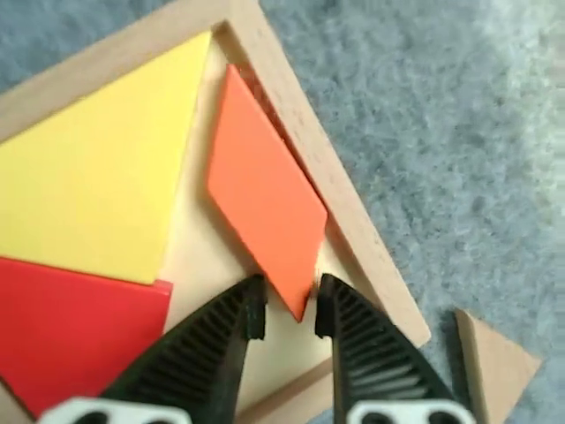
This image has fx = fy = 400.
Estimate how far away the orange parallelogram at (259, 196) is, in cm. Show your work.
Physical size ≈ 2.5 cm
Edges: (225, 218), (301, 169)
Size in pixels = √((301 - 225)² + (218 - 169)²) = 90 px
Depth = focal length · physical size / size in pixels = 400 · 2.5 / 90 = 11.1 cm
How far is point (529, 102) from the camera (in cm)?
13.3
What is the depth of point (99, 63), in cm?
9.9
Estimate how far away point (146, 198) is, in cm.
10.5
